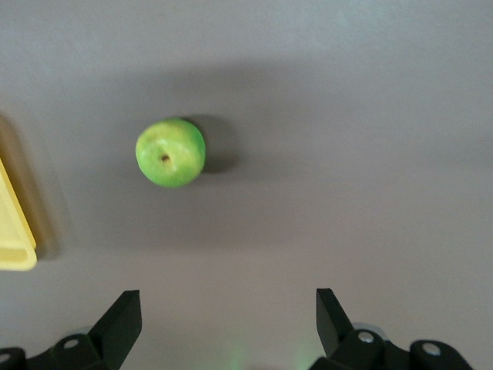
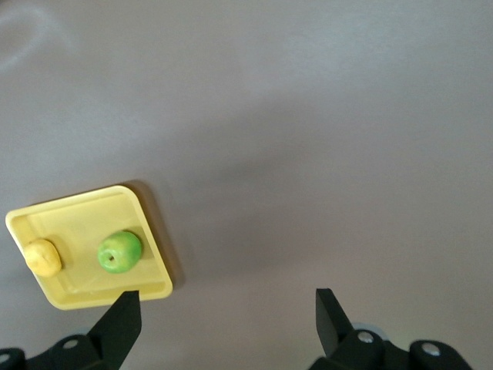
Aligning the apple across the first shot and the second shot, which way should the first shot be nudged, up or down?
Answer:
Down.
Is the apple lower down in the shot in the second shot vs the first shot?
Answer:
Yes.
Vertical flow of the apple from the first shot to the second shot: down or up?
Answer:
Down.
